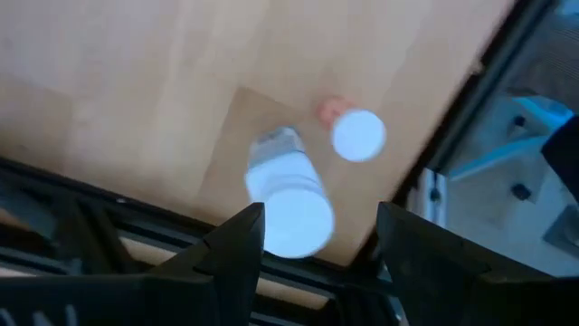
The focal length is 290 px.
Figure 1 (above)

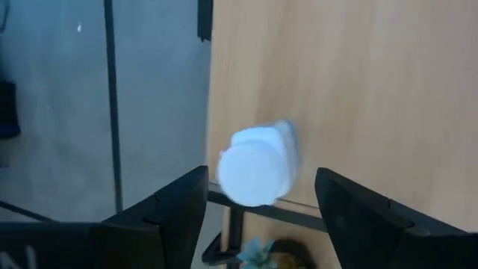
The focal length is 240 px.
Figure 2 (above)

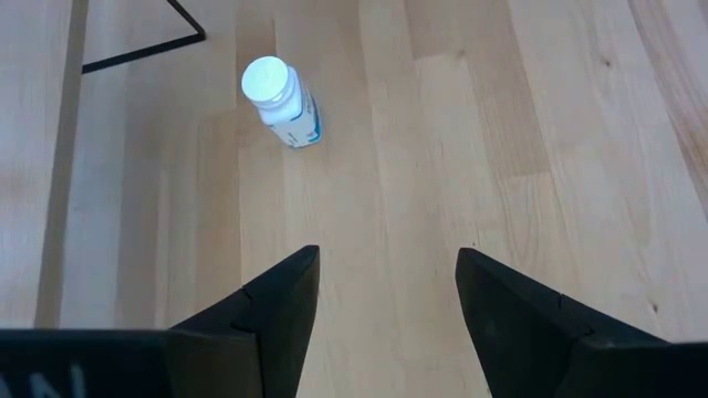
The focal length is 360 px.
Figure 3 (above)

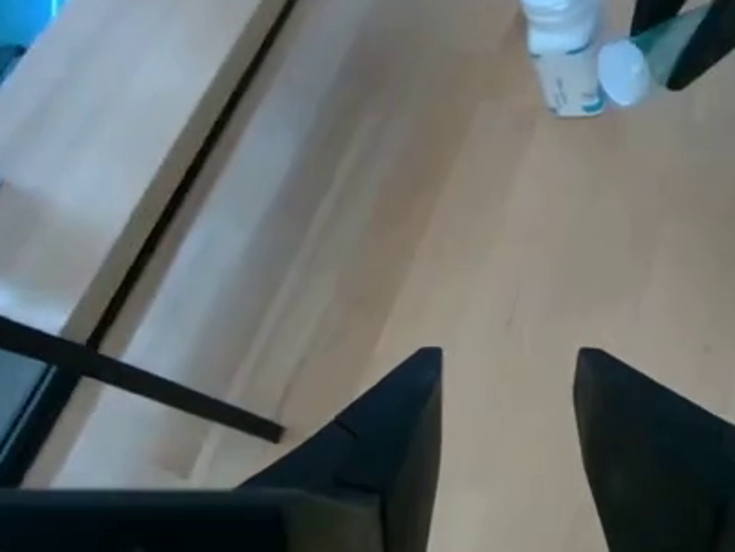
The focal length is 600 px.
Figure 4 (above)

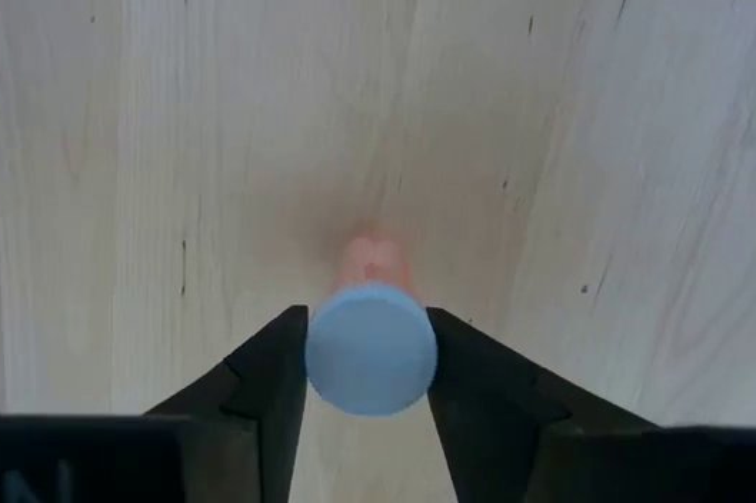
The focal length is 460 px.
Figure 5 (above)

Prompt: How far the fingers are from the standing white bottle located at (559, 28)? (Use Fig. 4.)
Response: 260 mm

